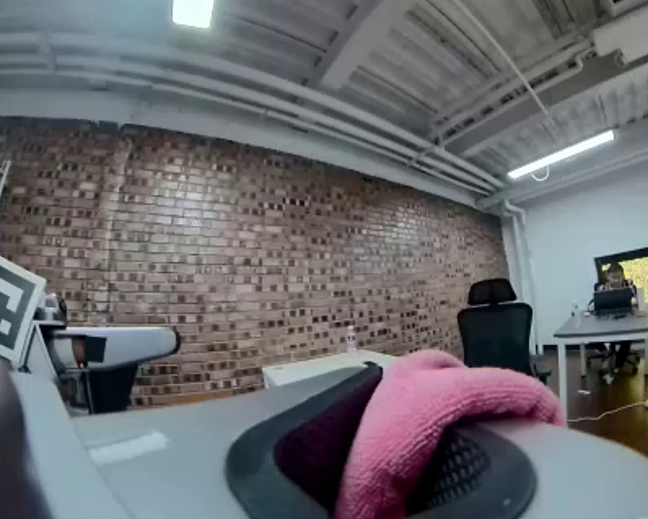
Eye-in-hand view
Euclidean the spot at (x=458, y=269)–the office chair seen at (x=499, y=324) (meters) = 1.45
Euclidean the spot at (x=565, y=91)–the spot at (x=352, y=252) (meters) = 2.33
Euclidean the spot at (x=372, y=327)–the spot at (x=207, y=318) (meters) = 1.24
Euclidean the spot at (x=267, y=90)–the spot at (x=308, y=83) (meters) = 0.33
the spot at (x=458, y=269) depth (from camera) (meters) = 2.63
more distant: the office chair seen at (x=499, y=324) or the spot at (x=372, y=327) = spot at (x=372, y=327)
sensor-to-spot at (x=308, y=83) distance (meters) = 1.77
